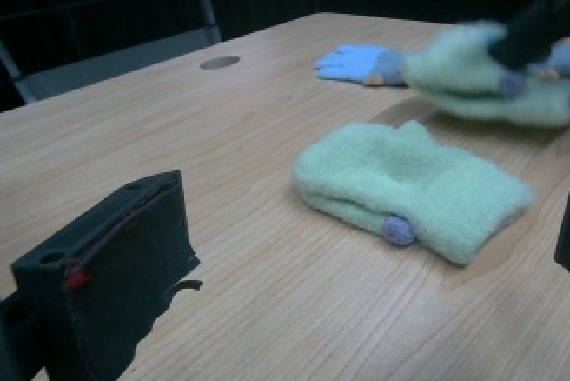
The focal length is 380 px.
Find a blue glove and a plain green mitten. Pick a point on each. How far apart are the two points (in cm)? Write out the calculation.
Blue glove: at (365, 65), depth ~ 36.9 cm
Plain green mitten: at (405, 187), depth ~ 18.9 cm
Difference across the image ~ 11.3 cm
Depth difference = 36.9 - 18.9 = 18.0 cm
Total distance = sqrt(difference across the image**2 + depth difference**2) = sqrt(11.3**2 + 18.0**2) = 21.3 cm
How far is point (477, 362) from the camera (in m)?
0.130
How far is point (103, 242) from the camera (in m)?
0.062
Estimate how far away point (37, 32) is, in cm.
138.4
